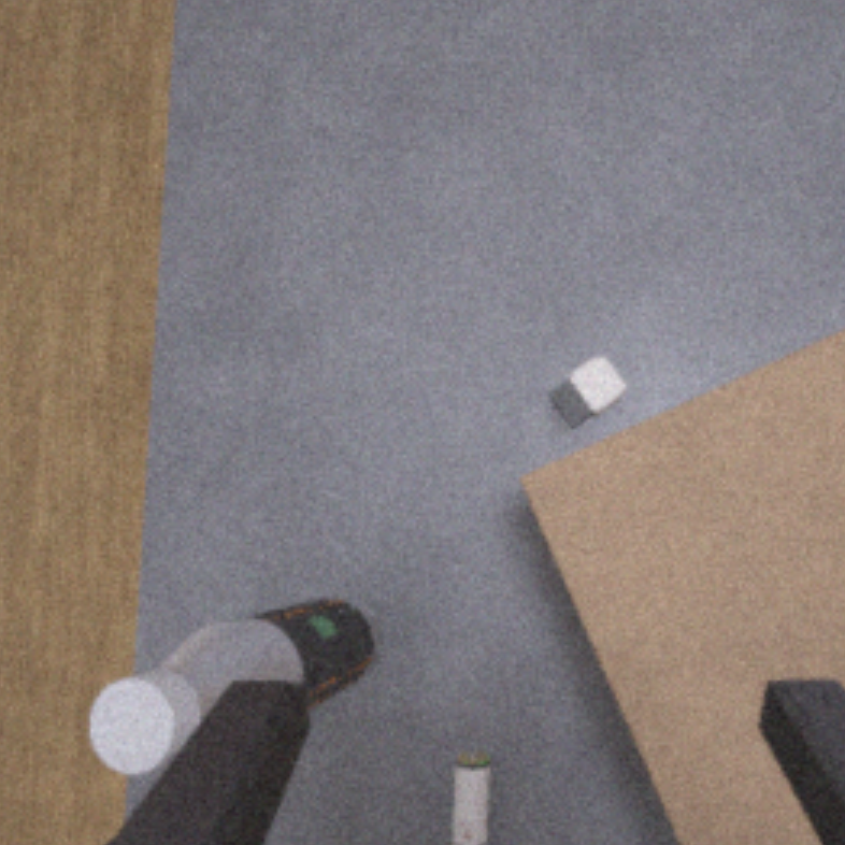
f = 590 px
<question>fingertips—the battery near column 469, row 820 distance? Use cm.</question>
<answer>25.8</answer>
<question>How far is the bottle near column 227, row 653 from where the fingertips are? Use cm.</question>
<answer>17.2</answer>
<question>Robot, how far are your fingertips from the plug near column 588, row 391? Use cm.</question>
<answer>24.2</answer>
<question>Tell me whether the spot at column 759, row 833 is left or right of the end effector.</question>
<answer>right</answer>
